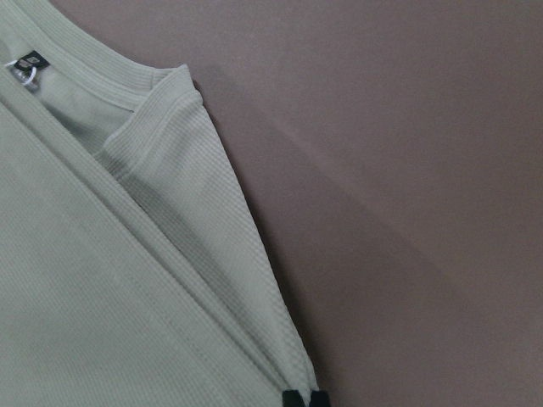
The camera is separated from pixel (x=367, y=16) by 20.4 centimetres.
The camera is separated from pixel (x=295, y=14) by 21.0 centimetres.
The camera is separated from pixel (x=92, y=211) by 20.1 centimetres.
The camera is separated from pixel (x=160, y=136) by 21.3 centimetres.
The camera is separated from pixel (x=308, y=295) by 19.8 centimetres.
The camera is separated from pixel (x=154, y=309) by 18.7 centimetres.
